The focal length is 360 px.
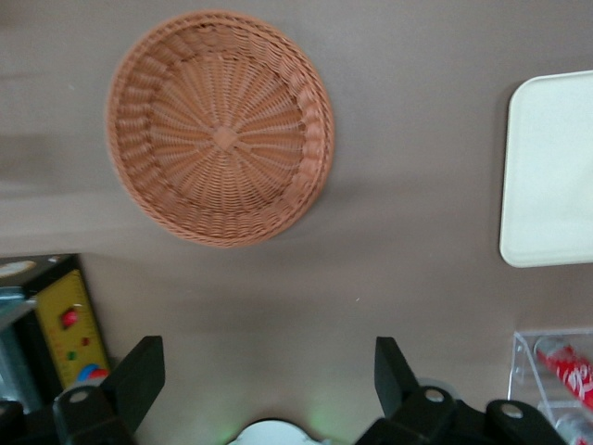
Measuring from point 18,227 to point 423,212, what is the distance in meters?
0.638

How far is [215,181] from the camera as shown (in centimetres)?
52.1

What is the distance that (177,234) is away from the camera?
0.498 metres

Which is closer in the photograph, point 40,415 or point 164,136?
point 40,415

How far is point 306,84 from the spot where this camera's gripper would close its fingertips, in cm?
36.1

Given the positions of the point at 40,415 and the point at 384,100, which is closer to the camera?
the point at 40,415

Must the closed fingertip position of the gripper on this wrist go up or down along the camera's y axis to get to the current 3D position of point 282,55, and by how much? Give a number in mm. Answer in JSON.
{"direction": "up", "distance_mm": 261}

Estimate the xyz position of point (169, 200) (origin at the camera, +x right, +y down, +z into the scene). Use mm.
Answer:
(-186, -38, 514)

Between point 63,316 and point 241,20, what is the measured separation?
485 millimetres

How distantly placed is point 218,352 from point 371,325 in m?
0.271

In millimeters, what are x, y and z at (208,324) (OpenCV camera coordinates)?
(-154, 167, 614)

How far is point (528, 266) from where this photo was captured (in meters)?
0.542

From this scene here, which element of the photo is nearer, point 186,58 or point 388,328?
point 186,58

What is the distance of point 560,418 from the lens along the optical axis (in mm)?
572

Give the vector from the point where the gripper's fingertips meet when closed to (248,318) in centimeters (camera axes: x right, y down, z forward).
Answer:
(-7.3, 10.1, 44.2)

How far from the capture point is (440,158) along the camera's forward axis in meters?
0.504

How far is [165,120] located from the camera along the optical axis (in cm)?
49.8

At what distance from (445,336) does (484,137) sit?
1.060ft

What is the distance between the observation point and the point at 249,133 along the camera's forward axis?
49.7 cm

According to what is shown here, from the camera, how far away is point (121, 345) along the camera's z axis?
638 millimetres

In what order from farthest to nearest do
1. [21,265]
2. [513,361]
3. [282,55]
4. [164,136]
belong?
[513,361], [21,265], [164,136], [282,55]

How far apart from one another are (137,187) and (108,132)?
0.078 m

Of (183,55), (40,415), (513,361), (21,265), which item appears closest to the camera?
(40,415)

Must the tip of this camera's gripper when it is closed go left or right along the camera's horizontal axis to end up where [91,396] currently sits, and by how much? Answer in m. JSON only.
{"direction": "left", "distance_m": 0.050}

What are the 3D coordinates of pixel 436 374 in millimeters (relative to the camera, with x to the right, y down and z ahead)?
(239, 254, 620)

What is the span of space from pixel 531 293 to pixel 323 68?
467mm

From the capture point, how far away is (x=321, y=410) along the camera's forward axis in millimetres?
659
